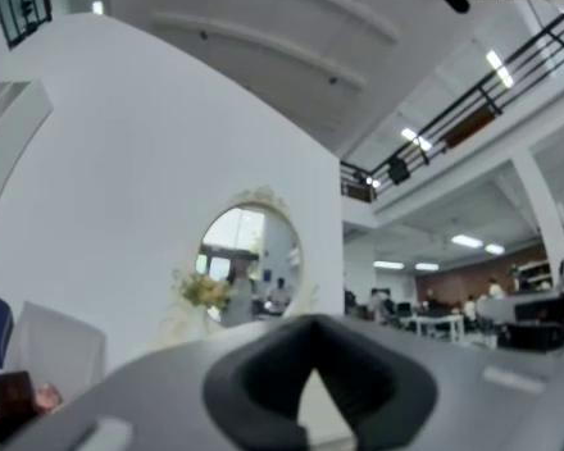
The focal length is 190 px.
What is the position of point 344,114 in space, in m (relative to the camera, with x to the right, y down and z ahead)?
(1.679, -3.136, 4.740)

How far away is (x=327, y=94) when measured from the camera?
4.255 metres

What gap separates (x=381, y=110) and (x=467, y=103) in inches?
75.10

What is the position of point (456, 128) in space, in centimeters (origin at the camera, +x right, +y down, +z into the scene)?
(248.5, -141.6, 191.4)

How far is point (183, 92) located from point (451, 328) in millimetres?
6495

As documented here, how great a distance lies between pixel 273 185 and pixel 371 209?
272.0cm

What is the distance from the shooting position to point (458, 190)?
1.747 metres

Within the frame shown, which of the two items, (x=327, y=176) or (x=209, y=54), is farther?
(x=209, y=54)

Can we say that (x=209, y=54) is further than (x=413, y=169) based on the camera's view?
Yes

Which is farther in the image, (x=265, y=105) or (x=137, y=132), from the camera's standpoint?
(x=265, y=105)

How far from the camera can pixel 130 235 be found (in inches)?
27.02

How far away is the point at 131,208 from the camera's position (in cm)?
71.7

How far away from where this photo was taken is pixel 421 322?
173.95 inches

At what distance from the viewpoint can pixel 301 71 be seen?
377.5cm

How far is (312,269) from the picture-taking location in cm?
87.8

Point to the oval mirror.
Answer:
[249, 256]

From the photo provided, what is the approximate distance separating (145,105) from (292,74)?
170.37 inches

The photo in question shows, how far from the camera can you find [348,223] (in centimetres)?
294.6
